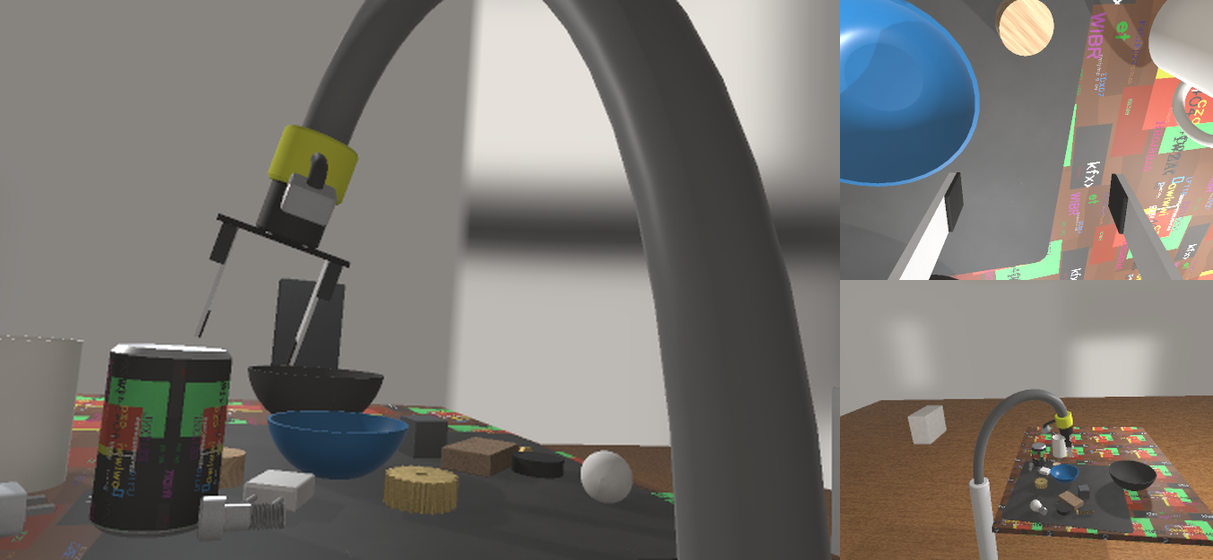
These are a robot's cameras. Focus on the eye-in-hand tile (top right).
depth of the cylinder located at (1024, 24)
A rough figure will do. 19cm
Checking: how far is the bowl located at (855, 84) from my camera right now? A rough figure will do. 21cm
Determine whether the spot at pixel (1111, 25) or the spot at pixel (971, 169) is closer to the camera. the spot at pixel (1111, 25)
